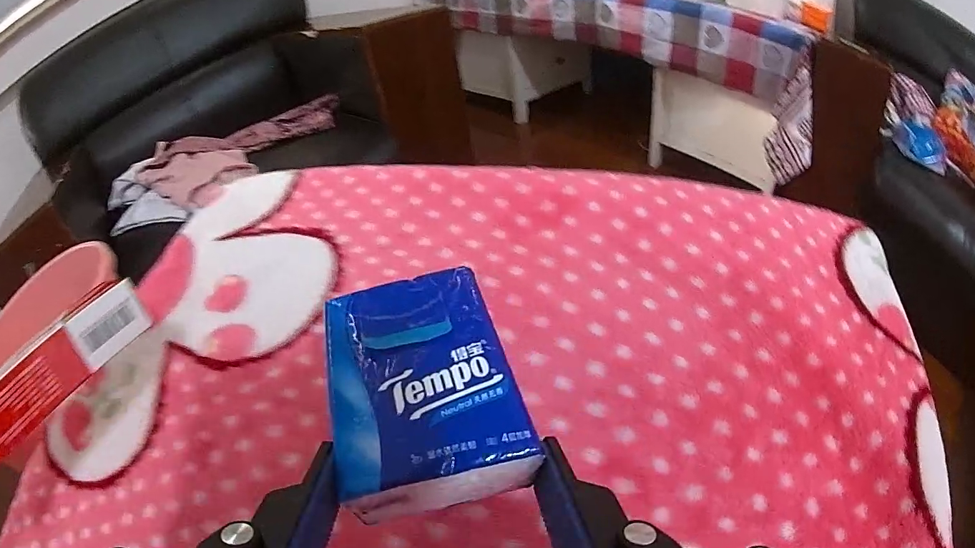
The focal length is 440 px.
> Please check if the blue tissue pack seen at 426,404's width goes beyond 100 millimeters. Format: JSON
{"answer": false}
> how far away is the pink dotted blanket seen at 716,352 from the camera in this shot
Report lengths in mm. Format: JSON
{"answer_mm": 174}
